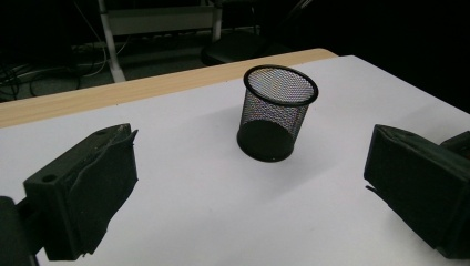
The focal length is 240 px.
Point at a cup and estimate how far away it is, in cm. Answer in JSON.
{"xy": [276, 114], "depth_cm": 27.0}
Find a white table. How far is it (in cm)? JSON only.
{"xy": [194, 216], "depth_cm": 25.3}
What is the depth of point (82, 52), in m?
1.763
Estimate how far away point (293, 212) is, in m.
0.271
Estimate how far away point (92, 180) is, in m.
0.069
